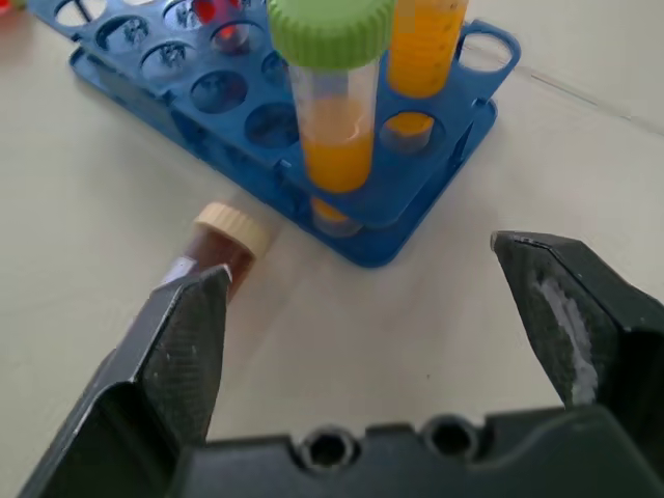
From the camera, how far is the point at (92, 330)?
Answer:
Depth: 189 millimeters.
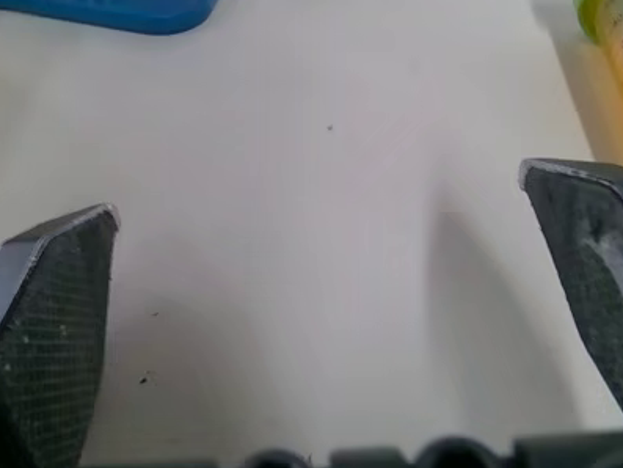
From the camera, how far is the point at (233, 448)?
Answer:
Depth: 99 millimeters.
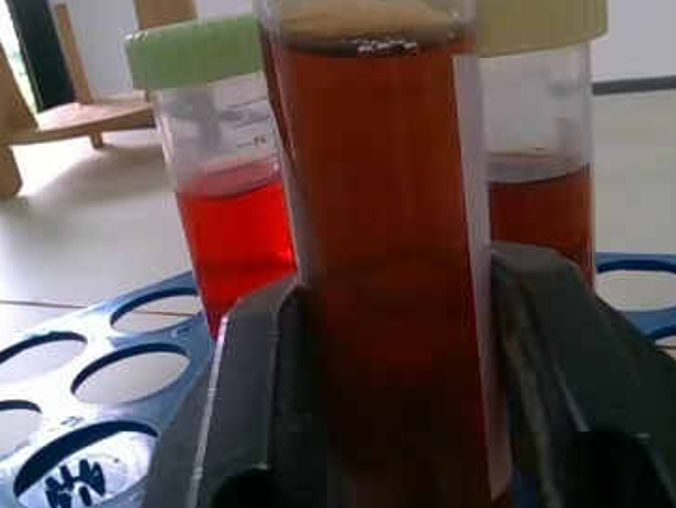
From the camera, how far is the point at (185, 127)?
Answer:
Depth: 162 millimeters.
